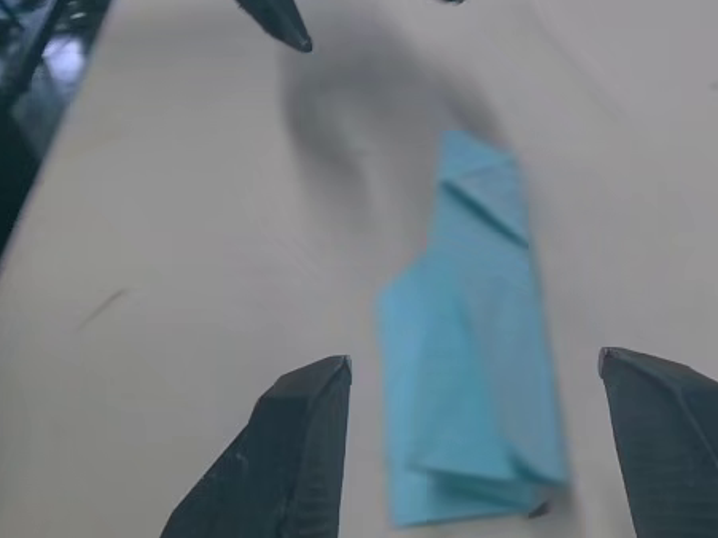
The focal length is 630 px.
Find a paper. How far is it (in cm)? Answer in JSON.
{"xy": [470, 392], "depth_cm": 16.2}
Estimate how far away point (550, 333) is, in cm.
17.9
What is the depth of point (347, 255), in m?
0.206
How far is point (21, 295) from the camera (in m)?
0.206
